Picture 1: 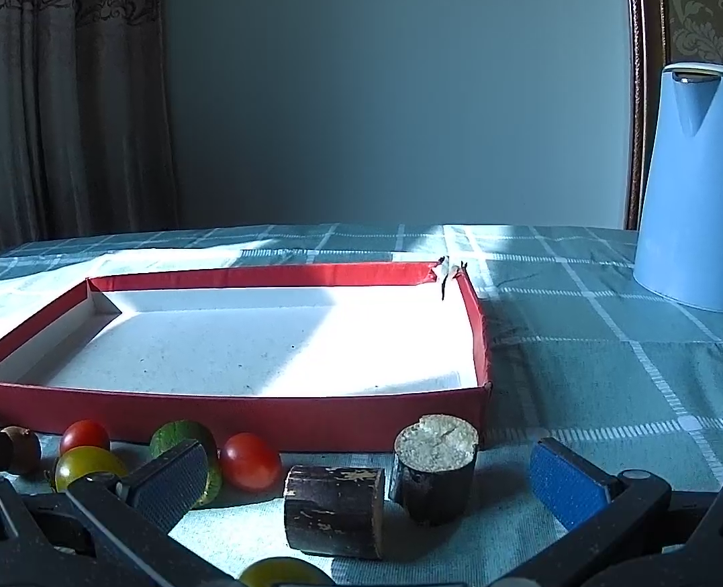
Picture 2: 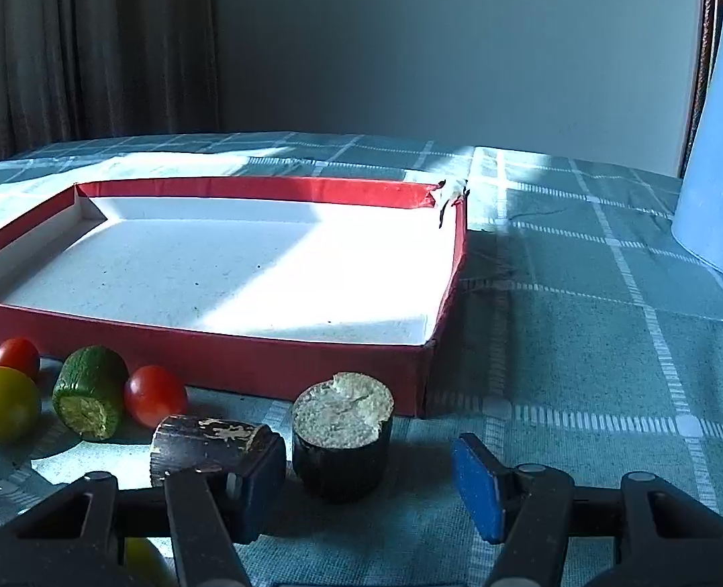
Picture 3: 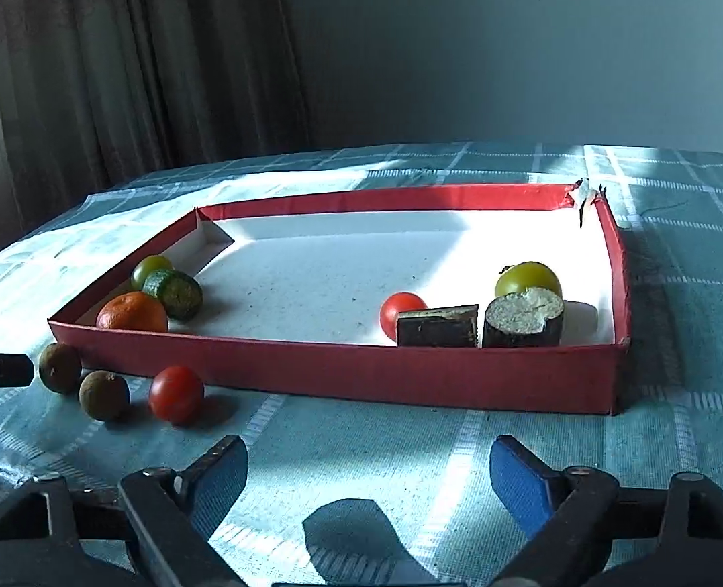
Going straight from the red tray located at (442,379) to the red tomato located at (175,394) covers 120 millimetres.
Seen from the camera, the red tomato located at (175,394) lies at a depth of 217 millimetres.
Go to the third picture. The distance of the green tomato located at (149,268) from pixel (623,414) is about 297 millimetres.
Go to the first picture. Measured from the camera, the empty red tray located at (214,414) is 223 millimetres away.
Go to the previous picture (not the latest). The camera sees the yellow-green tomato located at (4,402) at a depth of 167 millimetres.
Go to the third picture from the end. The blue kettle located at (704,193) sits 372 millimetres from the camera.
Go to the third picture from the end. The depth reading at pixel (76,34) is 1049 millimetres.
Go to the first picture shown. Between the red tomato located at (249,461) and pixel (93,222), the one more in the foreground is the red tomato located at (249,461).
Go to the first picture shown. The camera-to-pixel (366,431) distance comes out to 225 millimetres.
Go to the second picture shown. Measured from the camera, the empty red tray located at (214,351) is 195 millimetres away.
